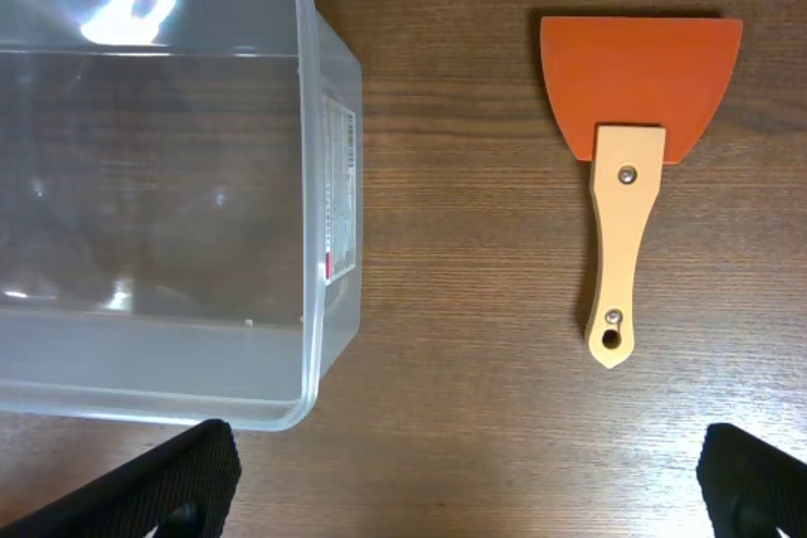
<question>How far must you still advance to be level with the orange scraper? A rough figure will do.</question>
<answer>193 millimeters along the approach axis.</answer>
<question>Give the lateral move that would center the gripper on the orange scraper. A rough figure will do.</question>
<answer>Probably 88 millimeters right.</answer>
